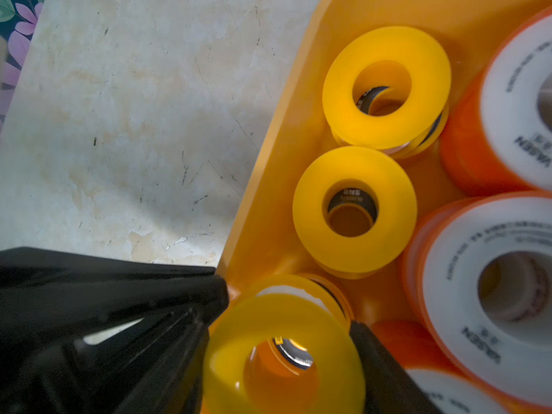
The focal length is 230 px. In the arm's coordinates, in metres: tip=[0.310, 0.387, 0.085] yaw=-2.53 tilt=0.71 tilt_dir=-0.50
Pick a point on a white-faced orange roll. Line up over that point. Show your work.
White-faced orange roll: pixel (518, 141)
Where the gripper would land: (271, 337)
Offset right in the picture ≈ 0.096 m
Offset up in the picture ≈ 0.072 m
Picture right, in the arm's axes = (cos(yaw), sin(yaw)) = (cos(-2.53), sin(-2.53)) = (-0.819, -0.574)
Picture up, in the arm's axes = (-sin(yaw), cos(yaw)) = (0.574, -0.819)
Move = offset right * picture right + offset up * picture up = 0.096 * (-0.819, -0.574) + 0.072 * (0.574, -0.819) = (-0.037, -0.114) m
New position = tip + move = (0.310, 0.387) + (-0.037, -0.114) = (0.273, 0.273) m
Length of the move = sqrt((-0.037)^2 + (-0.114)^2) = 0.120 m
Already lined up (within 0.02 m)? 0.120 >= 0.02, so no
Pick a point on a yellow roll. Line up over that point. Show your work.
Yellow roll: pixel (325, 177)
Where the gripper would land: (271, 337)
Offset right in the picture ≈ 0.023 m
Offset up in the picture ≈ 0.064 m
Picture right, in the arm's axes = (cos(yaw), sin(yaw)) = (cos(-2.53), sin(-2.53)) = (-0.819, -0.574)
Picture up, in the arm's axes = (-sin(yaw), cos(yaw)) = (0.574, -0.819)
Move = offset right * picture right + offset up * picture up = 0.023 * (-0.819, -0.574) + 0.064 * (0.574, -0.819) = (0.018, -0.066) m
New position = tip + move = (0.310, 0.387) + (0.018, -0.066) = (0.328, 0.321) m
Length of the move = sqrt(0.018^2 + (-0.066)^2) = 0.068 m
Already lined up (within 0.02 m)? 0.068 >= 0.02, so no
